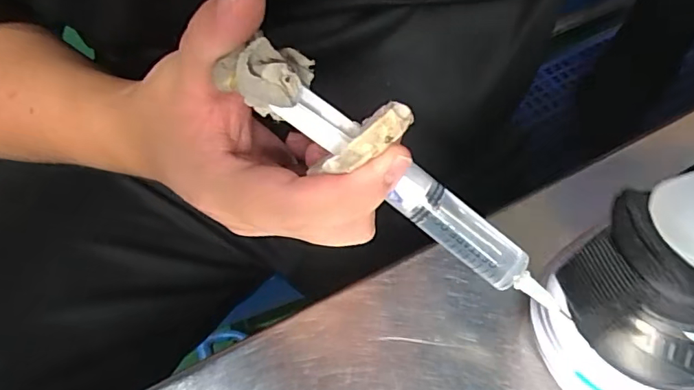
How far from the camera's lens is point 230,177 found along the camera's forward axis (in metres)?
0.185

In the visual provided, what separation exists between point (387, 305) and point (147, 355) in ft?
0.613

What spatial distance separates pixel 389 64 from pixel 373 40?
0.056 feet

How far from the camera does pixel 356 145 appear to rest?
0.522 feet

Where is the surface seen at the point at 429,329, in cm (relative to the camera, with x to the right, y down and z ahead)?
(3.7, 6.1, 23.3)

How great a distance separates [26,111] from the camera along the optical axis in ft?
0.830

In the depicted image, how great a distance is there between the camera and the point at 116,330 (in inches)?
12.98

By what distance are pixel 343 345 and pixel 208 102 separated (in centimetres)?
12.0

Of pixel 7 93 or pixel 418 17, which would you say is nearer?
pixel 7 93

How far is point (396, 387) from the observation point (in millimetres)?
221

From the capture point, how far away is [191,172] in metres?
0.193

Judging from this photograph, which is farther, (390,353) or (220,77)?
(390,353)

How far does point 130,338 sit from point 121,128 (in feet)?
0.566

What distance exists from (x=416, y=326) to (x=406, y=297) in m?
0.014

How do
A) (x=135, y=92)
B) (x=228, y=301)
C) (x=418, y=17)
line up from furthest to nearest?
(x=228, y=301) > (x=418, y=17) > (x=135, y=92)

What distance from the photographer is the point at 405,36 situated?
298 millimetres

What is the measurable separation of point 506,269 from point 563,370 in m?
0.050

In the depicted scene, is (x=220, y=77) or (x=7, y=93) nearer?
(x=220, y=77)

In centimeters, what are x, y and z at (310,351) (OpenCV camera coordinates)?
(-1.6, 6.9, 22.9)

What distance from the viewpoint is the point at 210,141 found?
19.0cm

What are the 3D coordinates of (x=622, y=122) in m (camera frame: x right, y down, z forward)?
(0.443, -0.117, 0.829)

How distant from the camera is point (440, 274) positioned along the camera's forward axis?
24.5cm

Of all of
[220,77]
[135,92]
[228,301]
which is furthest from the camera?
[228,301]
